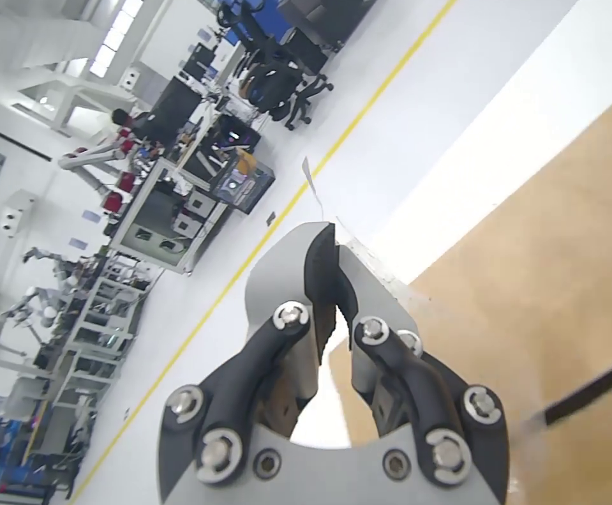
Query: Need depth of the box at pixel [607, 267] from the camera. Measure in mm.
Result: approx. 135 mm
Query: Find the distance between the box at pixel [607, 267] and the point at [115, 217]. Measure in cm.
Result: approx. 424.7 cm
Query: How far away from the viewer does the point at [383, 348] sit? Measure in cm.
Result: approx. 8.4 cm
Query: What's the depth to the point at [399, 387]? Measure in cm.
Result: approx. 7.6 cm
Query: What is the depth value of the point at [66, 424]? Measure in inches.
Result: approx. 164.3 in
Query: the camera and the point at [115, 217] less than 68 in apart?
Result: no
